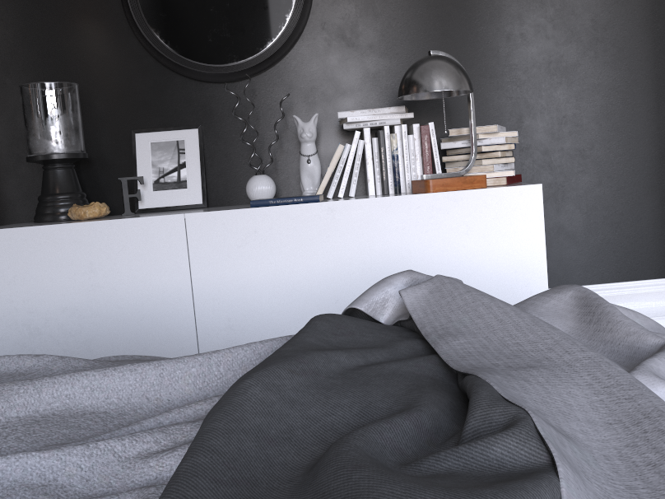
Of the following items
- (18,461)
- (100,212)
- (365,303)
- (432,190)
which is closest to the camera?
(18,461)

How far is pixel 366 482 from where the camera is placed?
54 cm

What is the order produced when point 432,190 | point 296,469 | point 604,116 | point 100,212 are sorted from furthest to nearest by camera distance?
point 604,116
point 100,212
point 432,190
point 296,469

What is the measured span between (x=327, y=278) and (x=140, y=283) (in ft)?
2.51

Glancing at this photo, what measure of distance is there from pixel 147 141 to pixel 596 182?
2.24 m

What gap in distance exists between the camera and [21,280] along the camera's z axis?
3017mm

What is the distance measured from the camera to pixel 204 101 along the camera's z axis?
359 centimetres

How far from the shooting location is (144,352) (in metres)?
3.05

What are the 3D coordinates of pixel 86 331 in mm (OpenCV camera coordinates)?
(-1004, 335, 3040)

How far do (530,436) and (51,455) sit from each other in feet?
1.73

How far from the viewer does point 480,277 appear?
3.02m

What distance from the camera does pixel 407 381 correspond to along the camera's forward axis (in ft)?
3.21

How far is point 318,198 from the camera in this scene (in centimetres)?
298

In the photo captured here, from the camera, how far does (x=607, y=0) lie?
354 centimetres

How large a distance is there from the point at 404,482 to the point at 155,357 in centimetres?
105

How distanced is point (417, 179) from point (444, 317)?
2108mm

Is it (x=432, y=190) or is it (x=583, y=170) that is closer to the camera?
(x=432, y=190)

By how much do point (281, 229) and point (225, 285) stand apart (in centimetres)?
33

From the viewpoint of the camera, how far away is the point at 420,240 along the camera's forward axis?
300 centimetres

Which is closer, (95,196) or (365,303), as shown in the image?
(365,303)

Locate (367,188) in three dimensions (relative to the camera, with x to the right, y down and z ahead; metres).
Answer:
(0.16, -0.29, 3.38)

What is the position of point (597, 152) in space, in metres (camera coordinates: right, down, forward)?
(1.33, -0.49, 3.61)

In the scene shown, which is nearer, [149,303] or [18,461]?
[18,461]
